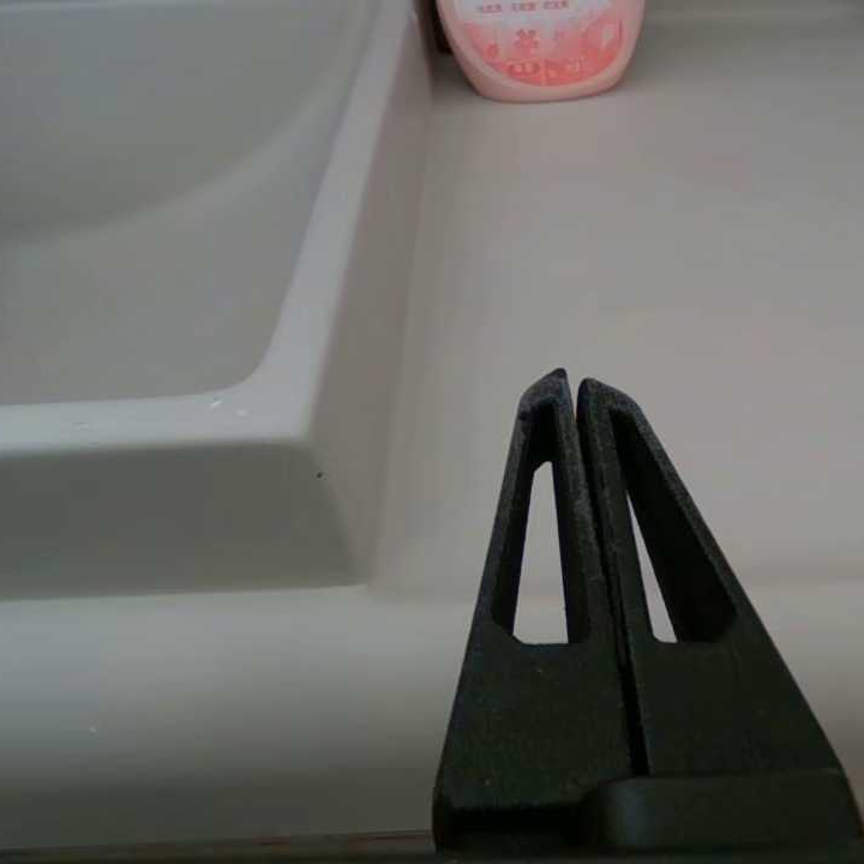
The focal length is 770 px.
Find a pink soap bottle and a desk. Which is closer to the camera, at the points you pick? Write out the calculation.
Pink soap bottle: pixel (539, 42), depth ≈ 38.5 cm
Desk: pixel (833, 301), depth ≈ 28.5 cm
Depths: 28.5 < 38.5
Closer to the camera: desk
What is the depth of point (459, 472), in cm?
23.7
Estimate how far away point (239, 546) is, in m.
0.19
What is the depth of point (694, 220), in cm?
32.4
